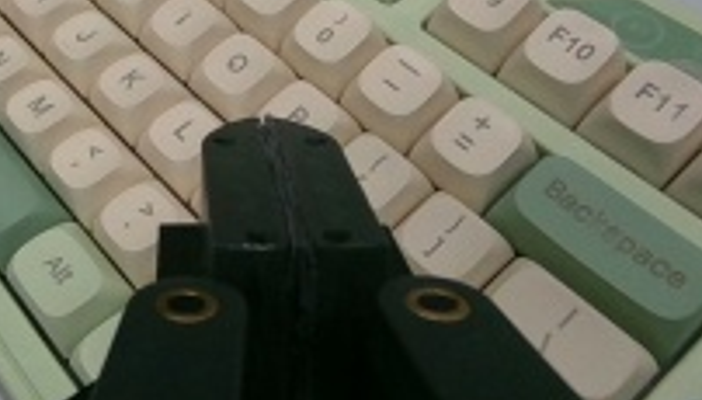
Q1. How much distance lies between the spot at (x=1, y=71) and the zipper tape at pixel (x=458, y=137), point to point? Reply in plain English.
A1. I can't spot any zipper tape.

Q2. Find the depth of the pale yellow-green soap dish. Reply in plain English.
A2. I can't spot any pale yellow-green soap dish.

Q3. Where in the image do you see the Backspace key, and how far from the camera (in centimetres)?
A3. (x=613, y=227), 13.8cm

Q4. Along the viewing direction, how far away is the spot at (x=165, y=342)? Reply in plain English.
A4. The distance between the lens and the spot at (x=165, y=342) is 6.2cm.

